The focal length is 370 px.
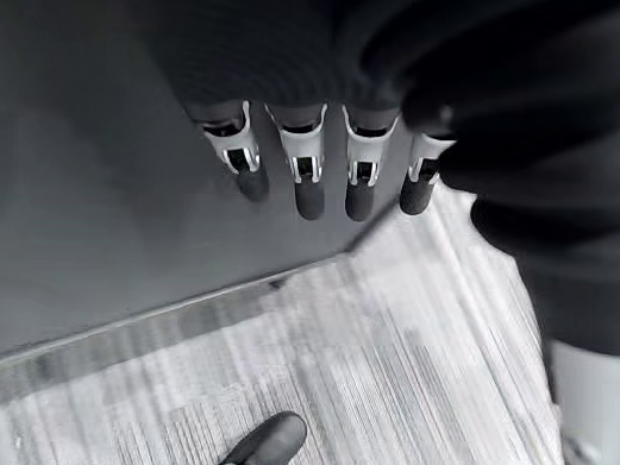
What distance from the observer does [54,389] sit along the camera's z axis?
1.719 feet

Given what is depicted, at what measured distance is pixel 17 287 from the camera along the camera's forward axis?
0.248m

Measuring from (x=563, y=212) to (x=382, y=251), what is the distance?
624 millimetres

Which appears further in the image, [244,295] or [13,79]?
[244,295]

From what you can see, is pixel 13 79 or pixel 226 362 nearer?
pixel 13 79

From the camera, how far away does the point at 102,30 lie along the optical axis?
0.417ft

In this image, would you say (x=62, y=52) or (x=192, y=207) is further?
(x=192, y=207)

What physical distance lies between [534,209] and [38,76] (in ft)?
0.500

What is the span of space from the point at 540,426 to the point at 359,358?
33.7 cm

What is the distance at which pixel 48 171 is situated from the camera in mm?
168

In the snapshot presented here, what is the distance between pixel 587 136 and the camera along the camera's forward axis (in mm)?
53

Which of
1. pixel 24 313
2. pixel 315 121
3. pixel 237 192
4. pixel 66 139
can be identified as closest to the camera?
pixel 315 121

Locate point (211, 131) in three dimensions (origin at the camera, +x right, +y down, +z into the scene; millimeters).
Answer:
(-24, -25, 99)

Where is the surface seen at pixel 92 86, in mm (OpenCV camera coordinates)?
(-72, -48, 139)

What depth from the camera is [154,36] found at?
0.061 meters

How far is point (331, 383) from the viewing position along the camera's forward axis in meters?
0.570

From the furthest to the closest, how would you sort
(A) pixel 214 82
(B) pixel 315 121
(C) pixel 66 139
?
(C) pixel 66 139 > (B) pixel 315 121 > (A) pixel 214 82

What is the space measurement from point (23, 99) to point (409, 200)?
14.2 centimetres

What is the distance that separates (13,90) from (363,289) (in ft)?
1.846

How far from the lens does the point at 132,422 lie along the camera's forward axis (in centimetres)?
51.7

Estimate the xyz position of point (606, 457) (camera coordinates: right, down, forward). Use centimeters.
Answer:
(8.6, 6.5, 9.6)

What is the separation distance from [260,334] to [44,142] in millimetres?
477

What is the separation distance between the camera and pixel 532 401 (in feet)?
1.967
